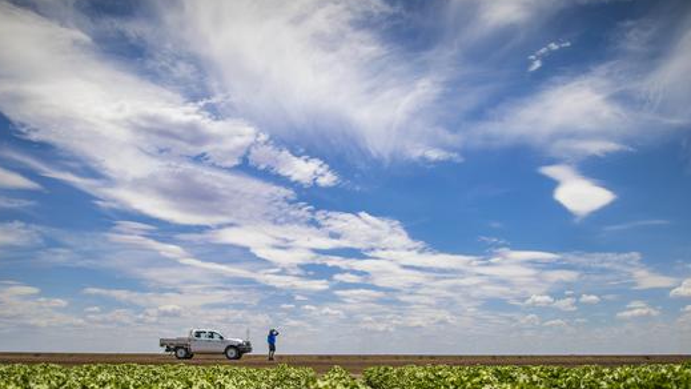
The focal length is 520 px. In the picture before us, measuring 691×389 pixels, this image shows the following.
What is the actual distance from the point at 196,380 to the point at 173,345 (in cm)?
3167

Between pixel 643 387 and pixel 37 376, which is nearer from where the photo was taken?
pixel 643 387

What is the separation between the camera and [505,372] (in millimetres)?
16470

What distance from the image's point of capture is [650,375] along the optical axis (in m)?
12.5

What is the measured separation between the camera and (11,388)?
426 inches

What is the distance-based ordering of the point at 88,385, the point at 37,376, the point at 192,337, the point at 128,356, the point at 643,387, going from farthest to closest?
the point at 128,356 → the point at 192,337 → the point at 37,376 → the point at 88,385 → the point at 643,387

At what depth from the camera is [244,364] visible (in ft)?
115

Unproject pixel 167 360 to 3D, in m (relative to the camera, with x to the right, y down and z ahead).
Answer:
(-13.33, 12.47, 38.67)

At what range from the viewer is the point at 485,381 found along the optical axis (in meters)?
12.2

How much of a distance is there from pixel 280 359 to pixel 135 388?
35212 mm

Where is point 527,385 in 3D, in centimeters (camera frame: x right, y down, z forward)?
(356, 374, 990)

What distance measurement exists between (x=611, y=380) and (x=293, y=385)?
10.7 meters

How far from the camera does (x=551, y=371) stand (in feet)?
52.1

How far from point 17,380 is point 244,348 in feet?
95.8

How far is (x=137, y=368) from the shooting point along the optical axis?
2172 cm

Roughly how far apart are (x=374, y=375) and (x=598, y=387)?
16377 millimetres

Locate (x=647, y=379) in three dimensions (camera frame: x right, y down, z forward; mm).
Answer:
(7061, 4325, 11809)

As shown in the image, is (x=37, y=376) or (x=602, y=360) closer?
(x=37, y=376)

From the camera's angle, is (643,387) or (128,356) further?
(128,356)

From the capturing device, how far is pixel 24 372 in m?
17.9

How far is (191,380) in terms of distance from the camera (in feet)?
43.2

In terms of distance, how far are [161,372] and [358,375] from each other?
16953 millimetres

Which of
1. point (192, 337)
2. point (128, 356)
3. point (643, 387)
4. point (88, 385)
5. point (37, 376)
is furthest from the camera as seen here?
point (128, 356)
